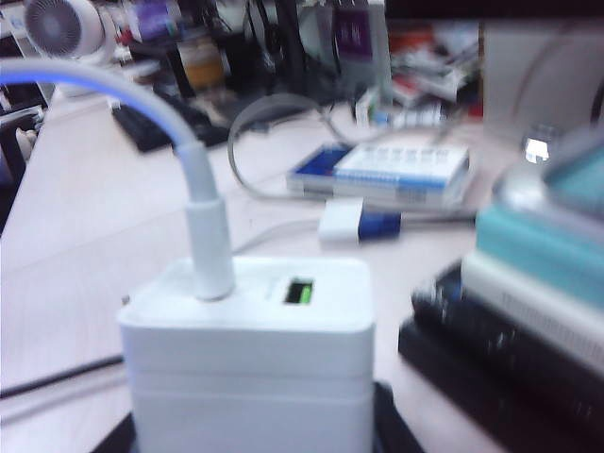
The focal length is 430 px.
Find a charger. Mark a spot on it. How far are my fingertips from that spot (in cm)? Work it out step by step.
Where the fingertips would meet: at (267, 392), depth ≈ 9.6 cm
Charger: at (250, 354), depth ≈ 6.7 cm
Ahead = object depth - fingertip depth = 6.7 - 9.6 = -2.9 cm
Right of the fingertips ≈ 0.0 cm
Down from the fingertips ≈ -1.7 cm
Total distance = sqrt(ahead^2 + right^2 + down^2) = sqrt((-2.9)^2 + 0.0^2 + (-1.7)^2) = 3.4 cm
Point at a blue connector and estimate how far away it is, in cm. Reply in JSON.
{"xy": [380, 225], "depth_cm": 39.6}
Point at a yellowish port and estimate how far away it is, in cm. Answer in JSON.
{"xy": [300, 291], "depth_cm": 7.7}
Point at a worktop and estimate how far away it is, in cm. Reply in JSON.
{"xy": [85, 245], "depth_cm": 50.7}
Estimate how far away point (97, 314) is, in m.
0.383
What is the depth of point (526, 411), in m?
0.202
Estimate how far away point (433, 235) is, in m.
0.389
